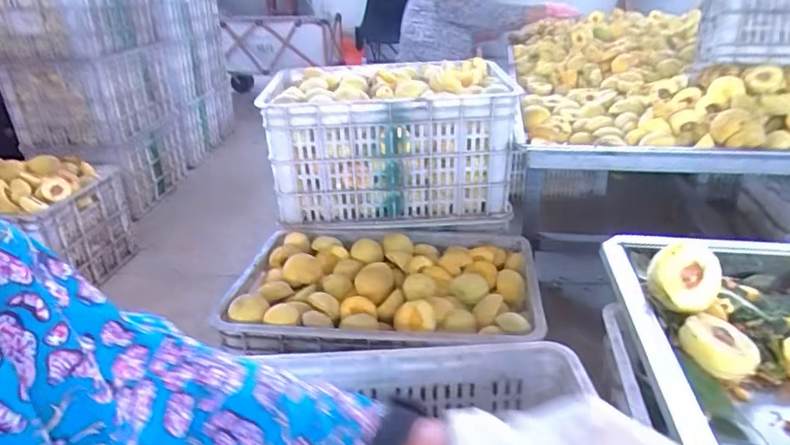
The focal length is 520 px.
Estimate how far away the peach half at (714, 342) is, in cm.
48.9
